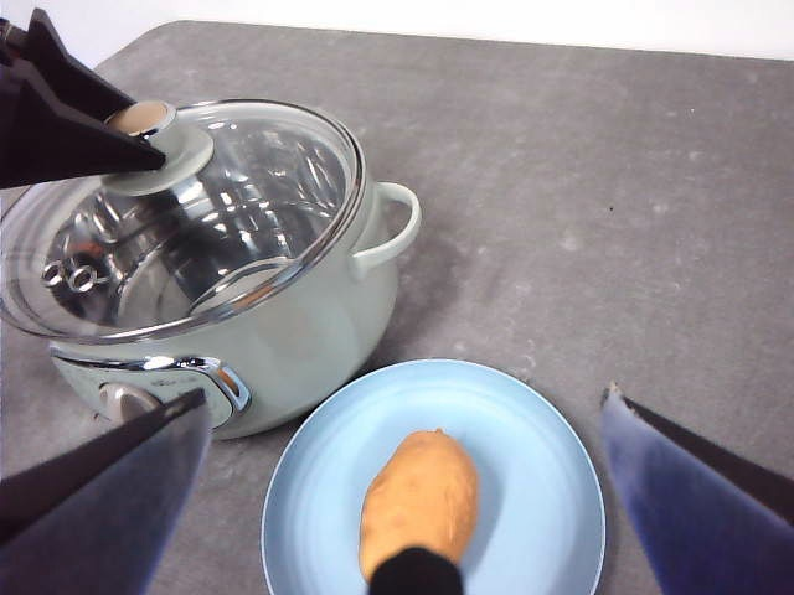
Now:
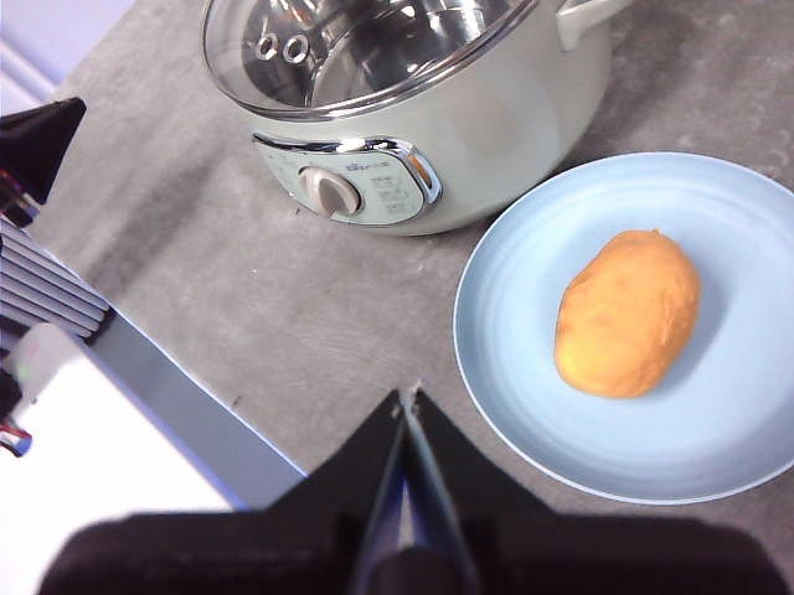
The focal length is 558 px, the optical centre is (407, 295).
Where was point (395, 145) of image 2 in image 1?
[203, 362]
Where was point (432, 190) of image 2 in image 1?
[240, 399]
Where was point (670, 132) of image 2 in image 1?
[447, 338]
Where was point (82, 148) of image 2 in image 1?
out of view
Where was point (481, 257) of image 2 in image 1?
[291, 459]
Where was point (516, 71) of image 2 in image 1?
[315, 299]
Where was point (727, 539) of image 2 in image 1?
on the gripper
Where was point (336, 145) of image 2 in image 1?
[141, 363]
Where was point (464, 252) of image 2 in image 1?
[275, 453]
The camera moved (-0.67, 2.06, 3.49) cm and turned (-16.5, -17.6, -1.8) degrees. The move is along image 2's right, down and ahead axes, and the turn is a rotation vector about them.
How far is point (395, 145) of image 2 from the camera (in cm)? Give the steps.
In image 1: (203, 362)
Lens distortion: small
With the camera's turn undone = (203, 362) rotated by (16.5, 17.6, 1.8) degrees = (384, 196)
Parallax in y = 196 - 145 = 51 px
Pixels from centre = 196 - 295 = -99 px
Depth = (focal length · move down - pixels from centre · move ahead) / parallax = (558 · 2.06 - (-99) · 3.49) / 51 = (1149.48 - (-345.51)) / 51 = 1494.99 / 51 = 29.3 cm
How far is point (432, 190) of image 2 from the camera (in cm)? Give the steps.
In image 1: (240, 399)
Lens distortion: small
With the camera's turn undone = (240, 399) rotated by (16.5, 17.6, 1.8) degrees = (417, 232)
Parallax in y = 232 - 190 = 42 px
Pixels from centre = 232 - 295 = -63 px
Depth = (focal length · move down - pixels from centre · move ahead) / parallax = (558 · 2.06 - (-63) · 3.49) / 42 = (1149.48 - (-219.87)) / 42 = 1369.35 / 42 = 32.6 cm
